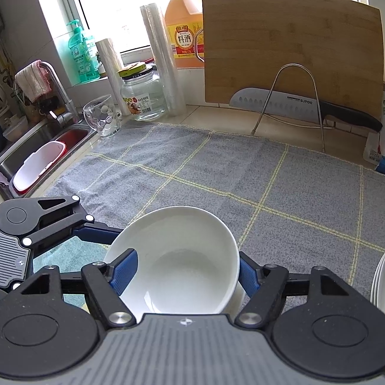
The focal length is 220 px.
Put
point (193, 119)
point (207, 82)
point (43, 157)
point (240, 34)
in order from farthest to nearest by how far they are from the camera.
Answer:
point (43, 157)
point (193, 119)
point (207, 82)
point (240, 34)

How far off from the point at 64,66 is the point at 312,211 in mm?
980

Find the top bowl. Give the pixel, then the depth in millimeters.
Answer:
(182, 254), 169 millimeters

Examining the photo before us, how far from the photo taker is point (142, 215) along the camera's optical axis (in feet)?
1.068

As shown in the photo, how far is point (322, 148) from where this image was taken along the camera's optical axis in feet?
1.165

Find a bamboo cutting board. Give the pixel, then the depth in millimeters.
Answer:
(291, 50), 307 millimeters

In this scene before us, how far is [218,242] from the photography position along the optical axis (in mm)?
149

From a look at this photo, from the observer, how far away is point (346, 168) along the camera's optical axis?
1.025ft

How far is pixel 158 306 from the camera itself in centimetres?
14.4

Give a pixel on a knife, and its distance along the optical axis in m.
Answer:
[282,102], 0.357 m

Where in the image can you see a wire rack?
[317, 101]

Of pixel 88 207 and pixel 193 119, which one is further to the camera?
pixel 193 119

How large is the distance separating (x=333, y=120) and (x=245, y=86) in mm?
179

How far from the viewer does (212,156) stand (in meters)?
0.392

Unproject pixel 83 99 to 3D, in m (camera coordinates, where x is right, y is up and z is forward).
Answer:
(-0.453, 0.396, 0.791)

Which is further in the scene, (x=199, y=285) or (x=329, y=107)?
(x=329, y=107)

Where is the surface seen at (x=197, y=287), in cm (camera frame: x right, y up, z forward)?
(0.4, -6.8, 14.9)

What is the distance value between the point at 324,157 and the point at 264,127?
0.482 ft

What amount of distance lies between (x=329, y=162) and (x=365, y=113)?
0.389 ft

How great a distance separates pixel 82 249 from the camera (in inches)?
11.75

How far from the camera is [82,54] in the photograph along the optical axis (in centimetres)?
64.7
